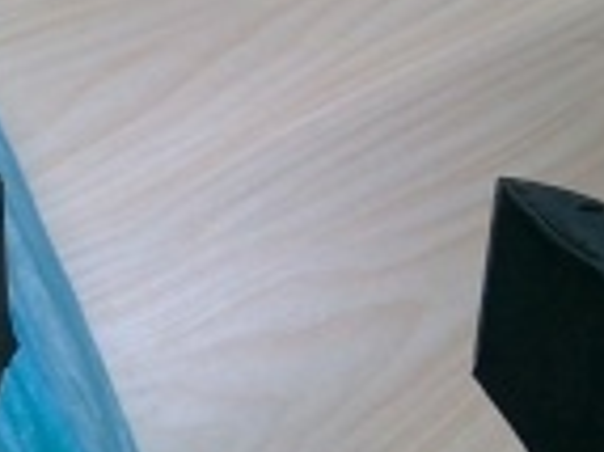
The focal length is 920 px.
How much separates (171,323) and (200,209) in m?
0.045

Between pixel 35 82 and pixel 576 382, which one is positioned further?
pixel 35 82

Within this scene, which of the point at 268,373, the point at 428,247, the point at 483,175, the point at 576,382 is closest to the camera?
the point at 576,382

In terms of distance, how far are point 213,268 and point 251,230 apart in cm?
2.0

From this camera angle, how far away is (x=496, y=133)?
0.343 metres

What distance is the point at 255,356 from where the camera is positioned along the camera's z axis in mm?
261

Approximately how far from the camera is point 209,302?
0.270 m

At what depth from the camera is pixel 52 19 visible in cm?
33.6

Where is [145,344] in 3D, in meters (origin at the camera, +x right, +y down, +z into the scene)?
(-0.044, 0.033, 0.256)

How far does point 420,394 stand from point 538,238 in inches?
6.92

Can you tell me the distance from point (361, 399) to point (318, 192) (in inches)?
3.00

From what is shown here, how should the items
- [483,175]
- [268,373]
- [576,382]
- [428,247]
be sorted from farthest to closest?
[483,175], [428,247], [268,373], [576,382]

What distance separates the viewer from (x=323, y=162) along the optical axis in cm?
31.6

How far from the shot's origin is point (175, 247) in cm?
28.0

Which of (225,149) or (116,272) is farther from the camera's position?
(225,149)

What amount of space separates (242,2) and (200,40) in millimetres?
31

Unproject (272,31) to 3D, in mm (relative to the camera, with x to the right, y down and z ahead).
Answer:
(-12, -75, 356)

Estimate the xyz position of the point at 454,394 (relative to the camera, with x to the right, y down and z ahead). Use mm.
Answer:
(42, 47, 268)

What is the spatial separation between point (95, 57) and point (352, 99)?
0.313 feet

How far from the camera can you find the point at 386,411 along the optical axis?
0.849ft

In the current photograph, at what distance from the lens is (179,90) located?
0.324 meters

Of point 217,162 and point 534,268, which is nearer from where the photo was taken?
point 534,268

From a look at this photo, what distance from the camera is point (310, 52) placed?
0.352 m
